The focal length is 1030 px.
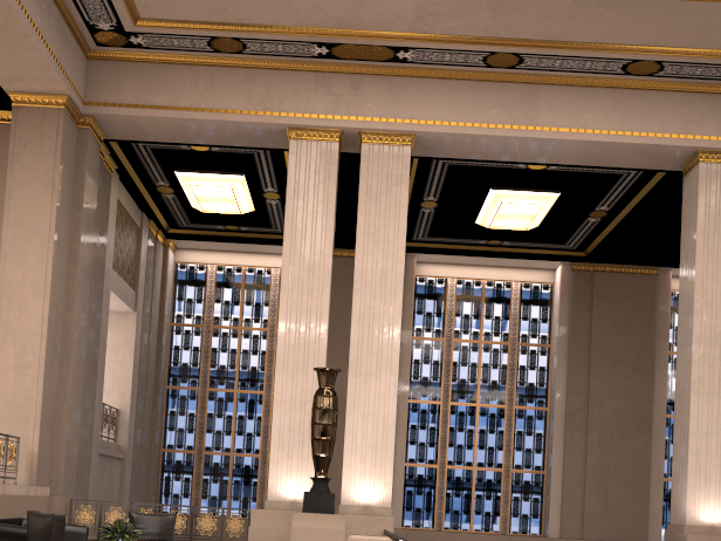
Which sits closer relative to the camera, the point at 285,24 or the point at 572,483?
the point at 285,24

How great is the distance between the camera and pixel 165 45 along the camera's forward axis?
1481 centimetres

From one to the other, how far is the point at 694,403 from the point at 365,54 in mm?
6595

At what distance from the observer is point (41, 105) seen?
14377 millimetres

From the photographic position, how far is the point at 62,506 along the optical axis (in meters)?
13.9

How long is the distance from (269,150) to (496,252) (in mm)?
6969

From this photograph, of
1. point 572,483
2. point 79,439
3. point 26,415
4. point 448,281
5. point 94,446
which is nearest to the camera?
point 26,415

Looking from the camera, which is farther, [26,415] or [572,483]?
[572,483]

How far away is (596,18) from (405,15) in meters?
2.38

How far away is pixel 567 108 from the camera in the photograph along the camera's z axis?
1504 centimetres

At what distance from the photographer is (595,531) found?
66.9ft

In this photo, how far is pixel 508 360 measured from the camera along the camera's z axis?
21806 millimetres

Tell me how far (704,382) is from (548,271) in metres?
8.04

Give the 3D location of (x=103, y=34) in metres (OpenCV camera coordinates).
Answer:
(-3.48, -3.14, 14.60)

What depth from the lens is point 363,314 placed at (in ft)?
47.6

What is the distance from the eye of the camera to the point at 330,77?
15.1 meters

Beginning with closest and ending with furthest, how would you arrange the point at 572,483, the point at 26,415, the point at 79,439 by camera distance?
the point at 26,415 → the point at 79,439 → the point at 572,483

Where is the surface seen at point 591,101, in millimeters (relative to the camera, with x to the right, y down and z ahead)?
(3223, -2314, 15073)

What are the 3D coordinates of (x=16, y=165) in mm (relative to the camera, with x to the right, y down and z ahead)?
(-4613, -1384, 14182)

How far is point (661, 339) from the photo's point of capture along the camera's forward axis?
842 inches

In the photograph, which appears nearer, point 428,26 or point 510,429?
point 428,26

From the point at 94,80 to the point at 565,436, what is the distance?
11506 millimetres

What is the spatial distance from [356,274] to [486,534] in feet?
25.8
